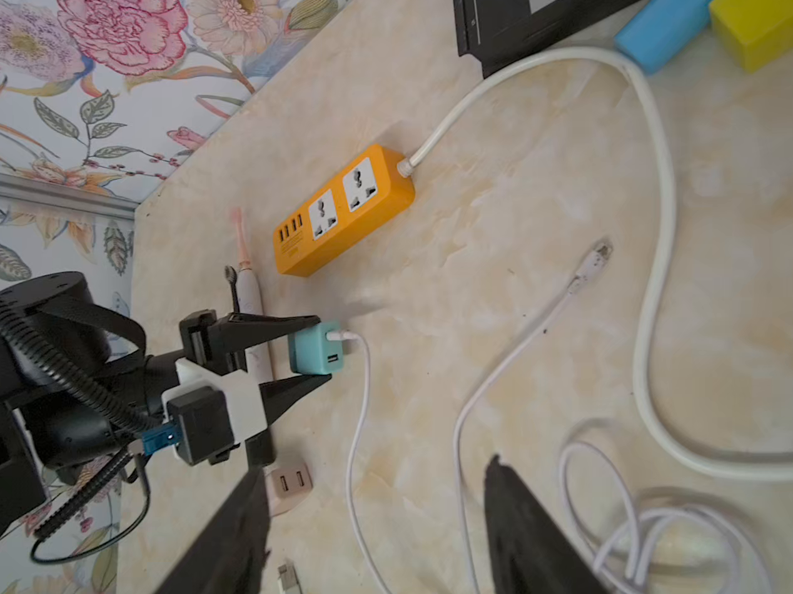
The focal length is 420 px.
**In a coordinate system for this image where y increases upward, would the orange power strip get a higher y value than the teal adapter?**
Yes.

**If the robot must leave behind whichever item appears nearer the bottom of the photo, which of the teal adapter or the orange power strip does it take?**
The orange power strip.

